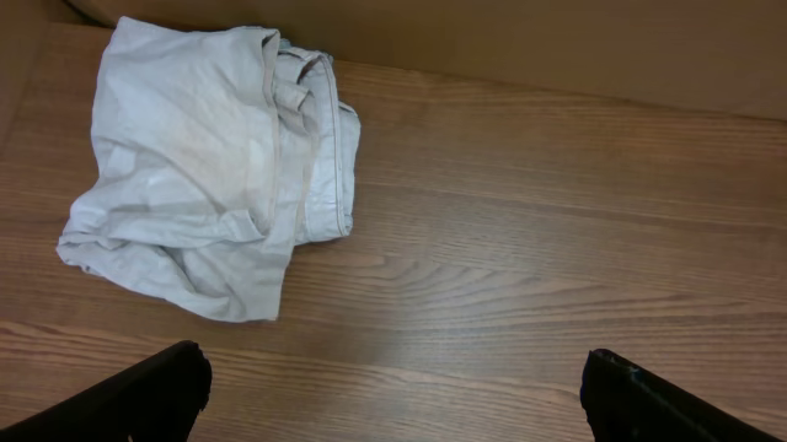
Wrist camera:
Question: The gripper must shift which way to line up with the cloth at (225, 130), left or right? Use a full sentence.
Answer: To grasp the cloth at (225, 130), the jaws have to slide left.

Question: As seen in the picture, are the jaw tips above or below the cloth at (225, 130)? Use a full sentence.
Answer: The jaw tips appear below the cloth at (225, 130) in the picture.

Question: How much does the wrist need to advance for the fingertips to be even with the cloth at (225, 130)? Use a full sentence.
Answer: The approach-axis offset between the TCP and the cloth at (225, 130) is 0.329 meters.

